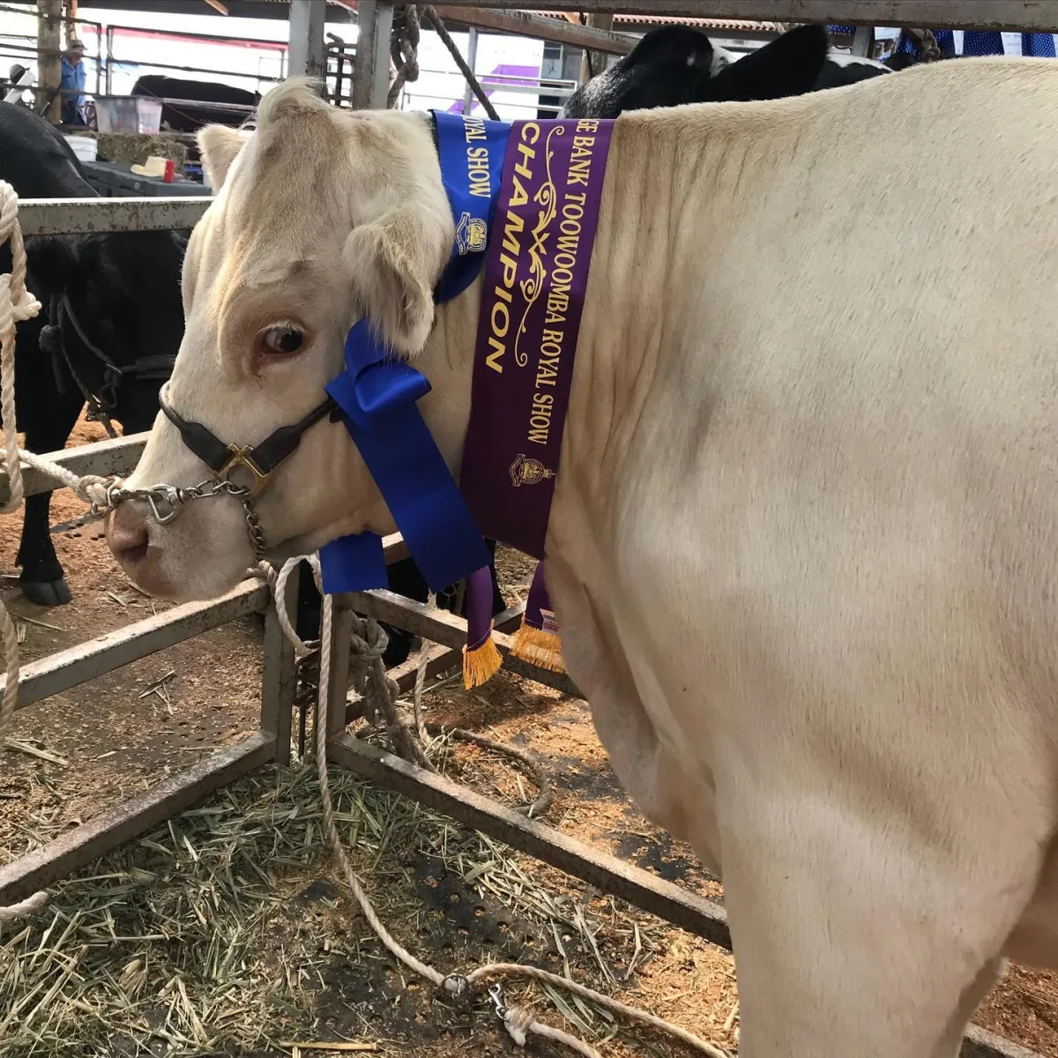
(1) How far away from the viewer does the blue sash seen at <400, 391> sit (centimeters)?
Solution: Approx. 153.2cm
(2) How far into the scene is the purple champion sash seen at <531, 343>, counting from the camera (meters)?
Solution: Approx. 1.564m
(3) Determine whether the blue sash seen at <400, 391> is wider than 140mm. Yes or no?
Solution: No
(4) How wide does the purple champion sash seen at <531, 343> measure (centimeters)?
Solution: Approx. 9.6cm
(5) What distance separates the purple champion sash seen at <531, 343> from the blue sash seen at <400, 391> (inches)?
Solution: Approx. 5.7in
